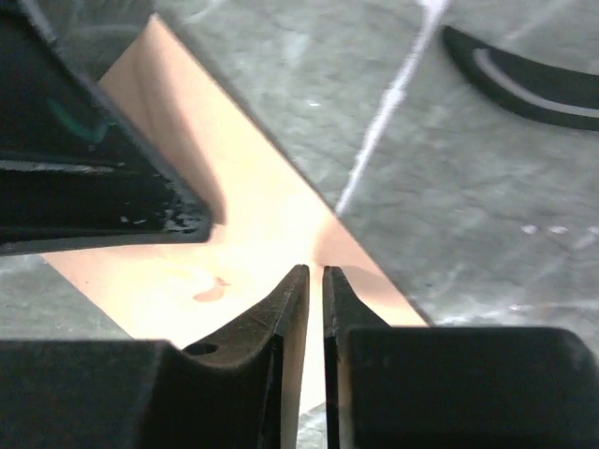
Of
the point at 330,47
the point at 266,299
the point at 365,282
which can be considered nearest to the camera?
the point at 266,299

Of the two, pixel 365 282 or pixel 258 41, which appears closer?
pixel 258 41

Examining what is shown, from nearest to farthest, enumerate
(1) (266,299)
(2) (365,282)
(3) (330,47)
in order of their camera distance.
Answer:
(1) (266,299) → (3) (330,47) → (2) (365,282)

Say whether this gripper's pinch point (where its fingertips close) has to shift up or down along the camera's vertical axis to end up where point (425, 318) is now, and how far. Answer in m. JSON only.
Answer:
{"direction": "down", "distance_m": 0.022}

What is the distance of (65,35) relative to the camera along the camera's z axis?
0.478ft

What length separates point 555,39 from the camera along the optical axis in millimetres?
124

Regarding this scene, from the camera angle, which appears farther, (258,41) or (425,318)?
(425,318)

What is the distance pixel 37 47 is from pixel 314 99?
8.1cm

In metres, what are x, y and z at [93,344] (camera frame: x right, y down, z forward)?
(-0.017, 0.010, 0.035)

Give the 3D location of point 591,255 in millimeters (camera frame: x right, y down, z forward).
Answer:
(114, 12, 149)

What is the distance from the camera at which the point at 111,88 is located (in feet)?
0.490

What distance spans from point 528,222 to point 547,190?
1.4cm

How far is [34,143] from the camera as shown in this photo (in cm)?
11.9

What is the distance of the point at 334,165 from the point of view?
150mm

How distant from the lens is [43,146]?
0.396 ft

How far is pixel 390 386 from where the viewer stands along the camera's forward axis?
3.1 cm

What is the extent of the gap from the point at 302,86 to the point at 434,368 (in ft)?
0.409

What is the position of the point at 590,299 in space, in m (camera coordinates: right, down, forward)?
(0.119, 0.031, 0.156)

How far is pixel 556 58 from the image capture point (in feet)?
0.411

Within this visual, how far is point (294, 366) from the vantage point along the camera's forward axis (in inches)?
4.09

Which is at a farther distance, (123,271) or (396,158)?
(123,271)

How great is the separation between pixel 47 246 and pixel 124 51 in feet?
0.234

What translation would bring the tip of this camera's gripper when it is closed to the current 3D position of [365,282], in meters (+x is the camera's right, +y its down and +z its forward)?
(0.021, 0.006, 0.015)

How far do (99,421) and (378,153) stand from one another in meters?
0.129

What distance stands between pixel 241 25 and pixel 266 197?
0.060 metres

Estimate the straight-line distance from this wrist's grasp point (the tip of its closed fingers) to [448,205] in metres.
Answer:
0.056

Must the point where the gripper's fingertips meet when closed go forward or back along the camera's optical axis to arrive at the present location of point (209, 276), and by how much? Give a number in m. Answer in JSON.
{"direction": "forward", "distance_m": 0.024}
